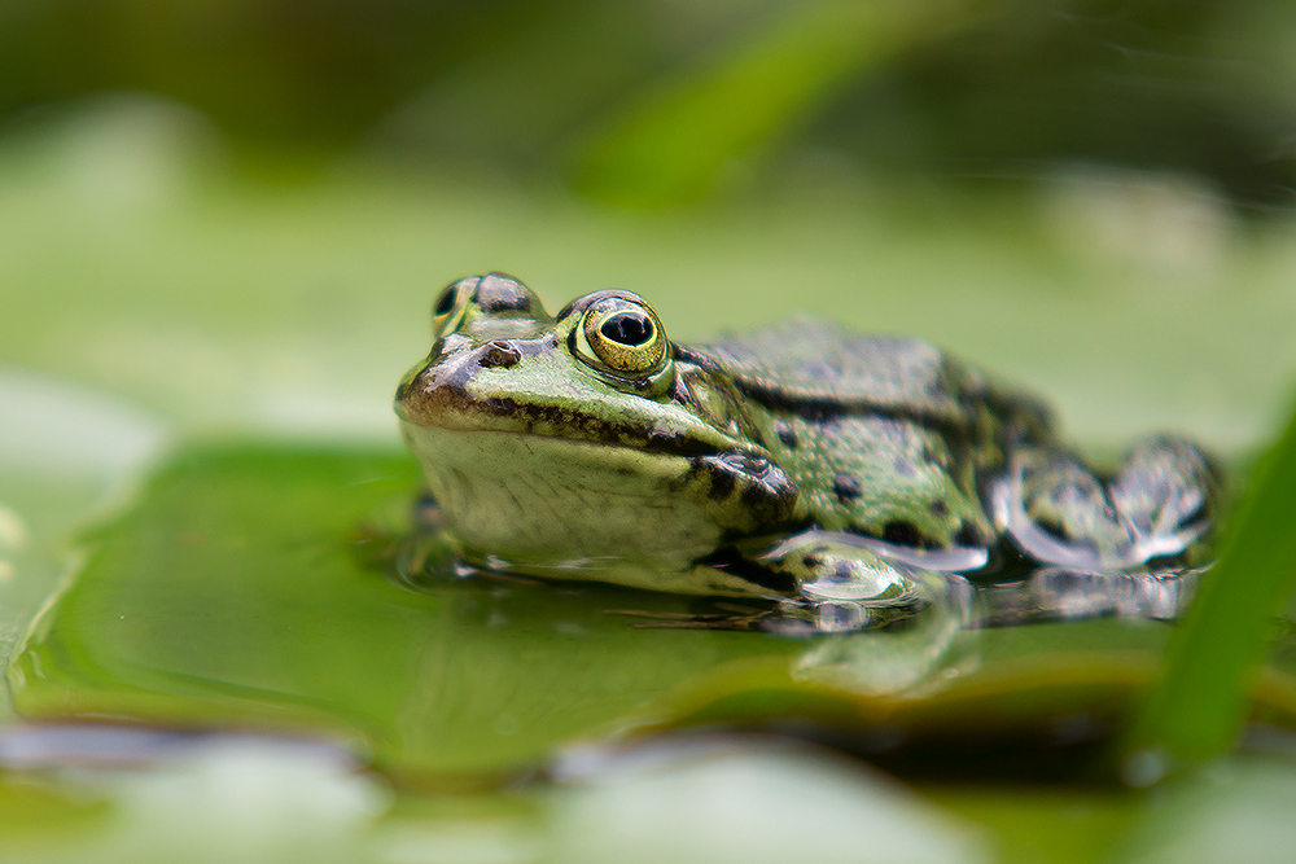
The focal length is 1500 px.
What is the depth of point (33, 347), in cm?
13.9
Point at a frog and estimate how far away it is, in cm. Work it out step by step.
Position in the image: (765, 460)
Edge pixels: (395, 408), (1212, 518)
Size in the image = sqrt((1212 - 395)^2 + (518 - 408)^2) = 824 px
Physical size: about 6.3 cm
Depth = focal length * physical size / size in the image = 1500 * 6.3 / 824 = 11.5 cm
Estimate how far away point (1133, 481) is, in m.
0.125
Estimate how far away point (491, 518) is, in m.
0.112
